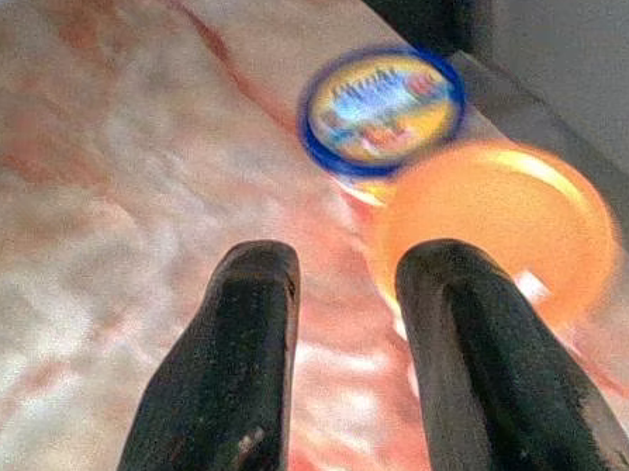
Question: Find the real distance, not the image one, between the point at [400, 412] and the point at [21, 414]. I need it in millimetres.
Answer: About 253 millimetres

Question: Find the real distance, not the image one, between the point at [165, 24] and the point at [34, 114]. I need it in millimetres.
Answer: About 157 millimetres

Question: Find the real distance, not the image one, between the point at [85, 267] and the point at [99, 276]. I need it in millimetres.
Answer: About 18 millimetres

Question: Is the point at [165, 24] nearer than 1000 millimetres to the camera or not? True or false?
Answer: True

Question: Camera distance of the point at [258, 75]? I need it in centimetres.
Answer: About 49.4 centimetres

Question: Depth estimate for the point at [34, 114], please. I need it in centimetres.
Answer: About 55.7 centimetres

